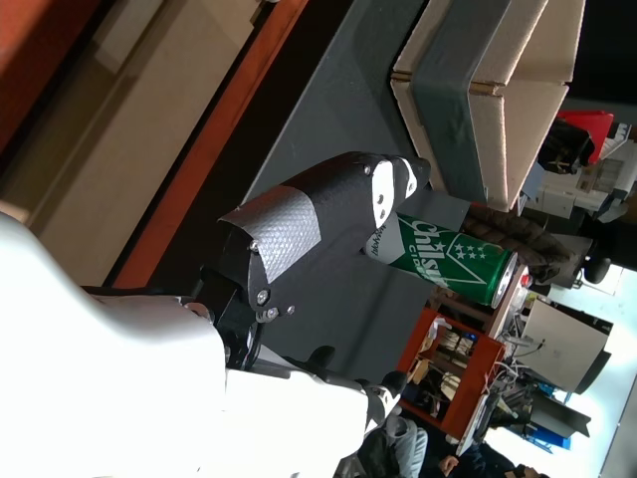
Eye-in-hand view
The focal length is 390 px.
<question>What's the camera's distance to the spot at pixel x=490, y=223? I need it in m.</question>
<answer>about 2.342 meters</answer>
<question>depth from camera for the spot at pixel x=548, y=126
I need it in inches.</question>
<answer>about 18.3 inches</answer>
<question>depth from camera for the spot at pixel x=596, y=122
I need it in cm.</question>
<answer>about 174.9 centimeters</answer>
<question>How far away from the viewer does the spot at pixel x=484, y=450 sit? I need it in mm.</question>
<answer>about 2788 millimeters</answer>
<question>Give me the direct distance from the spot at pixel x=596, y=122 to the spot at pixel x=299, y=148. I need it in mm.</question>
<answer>about 2004 millimeters</answer>
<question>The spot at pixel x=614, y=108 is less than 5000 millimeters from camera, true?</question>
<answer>yes</answer>
